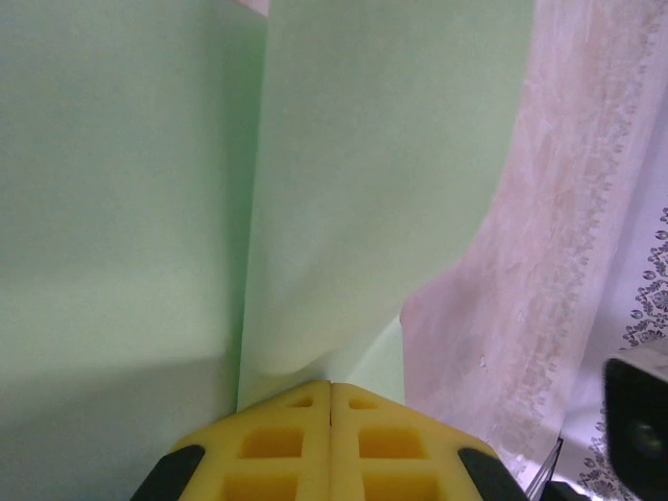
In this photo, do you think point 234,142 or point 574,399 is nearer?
point 234,142

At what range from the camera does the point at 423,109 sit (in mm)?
79

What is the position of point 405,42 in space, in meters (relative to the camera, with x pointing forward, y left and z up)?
(0.071, -0.014, 0.037)

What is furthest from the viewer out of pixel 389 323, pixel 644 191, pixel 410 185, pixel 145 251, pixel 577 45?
pixel 644 191

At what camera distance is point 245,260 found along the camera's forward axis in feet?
0.226

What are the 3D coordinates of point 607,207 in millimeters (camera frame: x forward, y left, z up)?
(395, -273, 46)

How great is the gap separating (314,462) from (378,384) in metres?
0.055

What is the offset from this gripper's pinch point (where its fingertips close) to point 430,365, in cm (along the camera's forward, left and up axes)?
(5.1, -3.6, -0.5)

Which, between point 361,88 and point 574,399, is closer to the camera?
point 361,88

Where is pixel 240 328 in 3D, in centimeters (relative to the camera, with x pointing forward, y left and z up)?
(7.1, 1.5, -1.3)

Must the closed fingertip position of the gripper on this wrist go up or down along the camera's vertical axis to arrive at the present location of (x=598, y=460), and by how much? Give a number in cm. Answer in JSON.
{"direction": "down", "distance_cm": 27.8}

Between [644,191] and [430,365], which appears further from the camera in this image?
[644,191]

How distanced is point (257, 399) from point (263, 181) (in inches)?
1.66

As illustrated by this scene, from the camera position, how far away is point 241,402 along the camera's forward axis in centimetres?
7.6

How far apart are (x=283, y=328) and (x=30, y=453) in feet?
0.128

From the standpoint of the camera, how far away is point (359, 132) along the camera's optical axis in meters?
0.070

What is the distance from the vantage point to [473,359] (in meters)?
0.181

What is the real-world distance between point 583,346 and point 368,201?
60.2cm

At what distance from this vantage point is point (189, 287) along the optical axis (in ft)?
0.205

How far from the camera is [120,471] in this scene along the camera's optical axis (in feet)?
0.200

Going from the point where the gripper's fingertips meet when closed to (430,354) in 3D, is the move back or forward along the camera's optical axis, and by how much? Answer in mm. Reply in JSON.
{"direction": "forward", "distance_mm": 48}

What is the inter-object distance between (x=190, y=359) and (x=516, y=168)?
0.477ft

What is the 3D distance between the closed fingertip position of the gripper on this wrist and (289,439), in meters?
0.023

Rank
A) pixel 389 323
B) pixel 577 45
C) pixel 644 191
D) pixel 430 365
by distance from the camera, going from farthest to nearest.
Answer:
pixel 644 191 > pixel 577 45 > pixel 430 365 > pixel 389 323

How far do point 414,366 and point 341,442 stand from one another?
7.3cm

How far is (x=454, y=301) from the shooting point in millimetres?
146

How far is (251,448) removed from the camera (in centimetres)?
7.0
